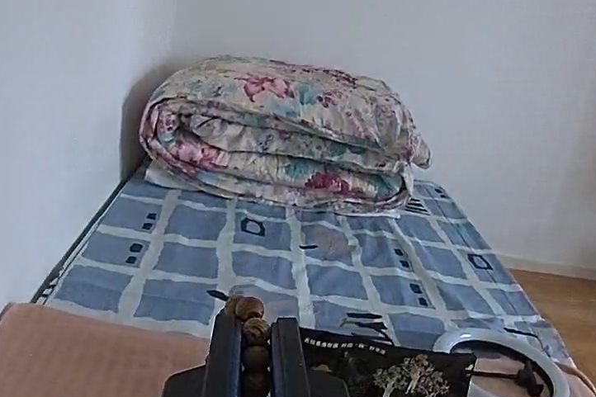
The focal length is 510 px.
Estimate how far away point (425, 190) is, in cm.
166.8
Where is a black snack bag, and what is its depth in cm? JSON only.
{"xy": [408, 390], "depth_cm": 55.9}
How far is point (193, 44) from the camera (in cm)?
163.5
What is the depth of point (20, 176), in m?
0.676
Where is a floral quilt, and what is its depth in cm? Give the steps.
Location: (289, 134)
Opposite edges: (144, 114), (428, 152)
Apparent size = √((428 - 144)² + (152 - 114)²) = 287 px
Physical size ≈ 72.2 cm
Distance = focal length × physical size / apparent size = 510 × 72.2 / 287 = 128.3 cm
